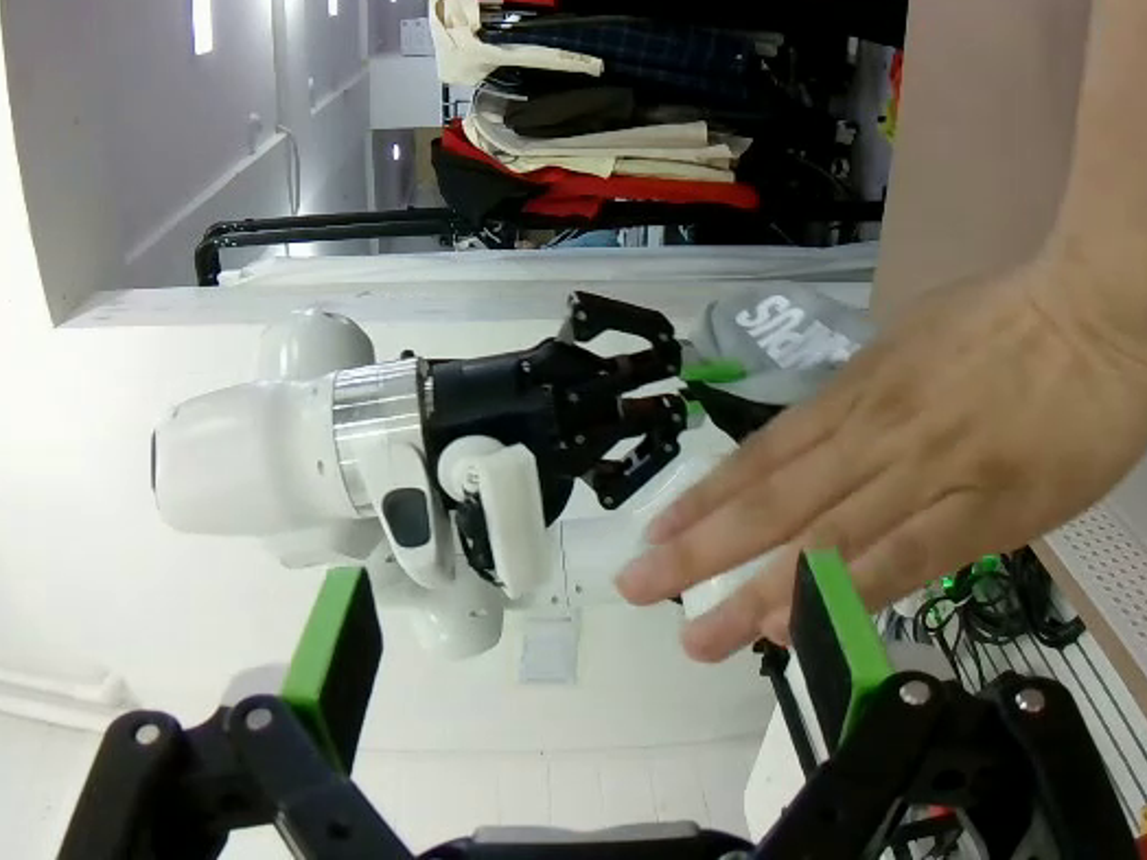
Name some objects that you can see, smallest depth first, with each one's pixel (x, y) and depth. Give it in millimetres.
- dark plaid shirt: [697, 64], 1689 mm
- cream garment: [681, 149], 1860 mm
- red jacket: [568, 193], 1939 mm
- black clothes rack: [716, 224], 2332 mm

